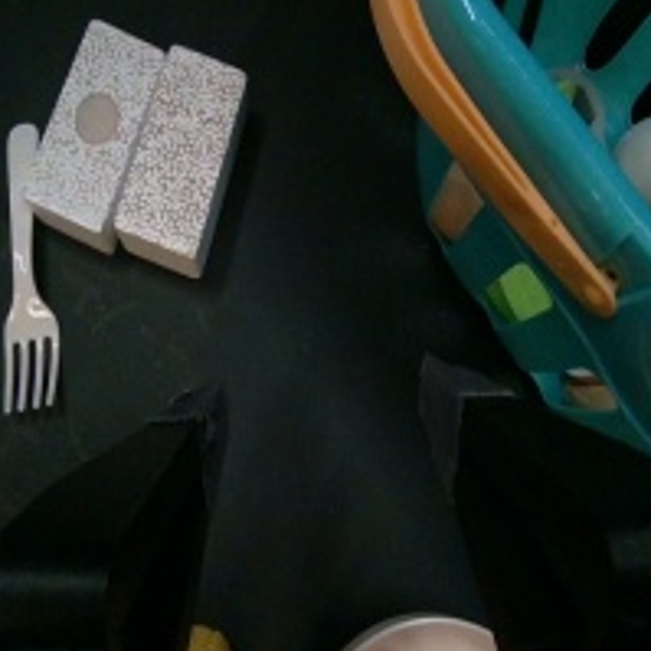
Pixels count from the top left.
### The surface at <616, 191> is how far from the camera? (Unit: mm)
Close to 120mm.

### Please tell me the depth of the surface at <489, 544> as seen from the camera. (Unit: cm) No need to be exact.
Close to 11cm.

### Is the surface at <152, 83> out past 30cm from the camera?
No.

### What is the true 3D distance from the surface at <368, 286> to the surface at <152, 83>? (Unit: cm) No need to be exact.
I get 12cm.

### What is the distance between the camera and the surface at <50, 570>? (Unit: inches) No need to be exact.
3in, roughly.

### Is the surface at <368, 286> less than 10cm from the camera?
No.

